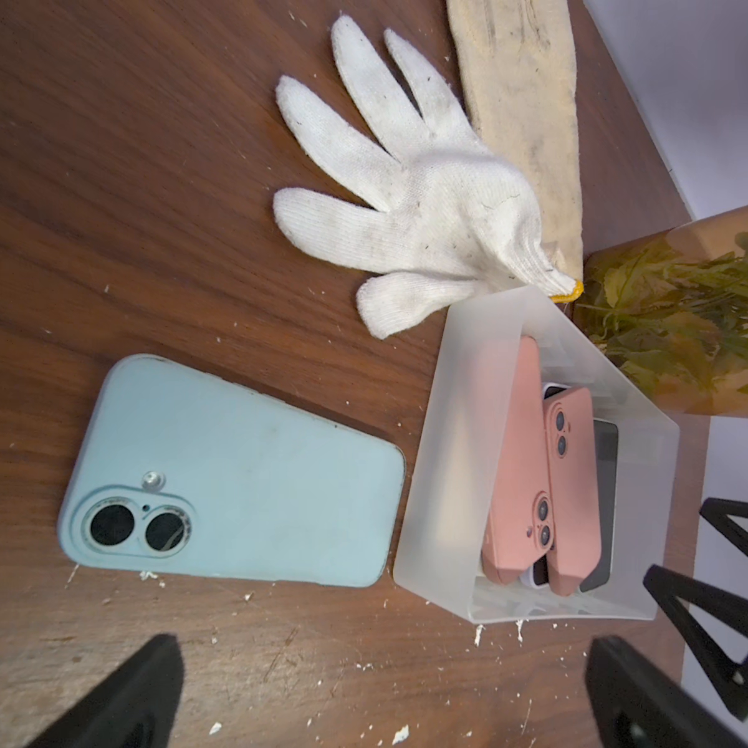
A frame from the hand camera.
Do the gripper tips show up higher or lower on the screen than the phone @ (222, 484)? The gripper tips are lower in the image.
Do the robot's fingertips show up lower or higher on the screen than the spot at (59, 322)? The robot's fingertips are lower in the picture.
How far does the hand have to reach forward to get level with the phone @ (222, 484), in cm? Something like 8.2 centimetres.
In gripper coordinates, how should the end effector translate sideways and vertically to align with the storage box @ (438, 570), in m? Go 0.033 metres to the right and 0.094 metres down.
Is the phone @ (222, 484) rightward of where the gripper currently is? no
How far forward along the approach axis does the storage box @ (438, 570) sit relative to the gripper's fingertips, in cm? 10.2 centimetres more.
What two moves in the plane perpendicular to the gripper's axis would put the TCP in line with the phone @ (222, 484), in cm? In the tool frame, pointing the fingers straight at the phone @ (222, 484) calls for a shift of 6.7 centimetres to the left and 2.5 centimetres down.
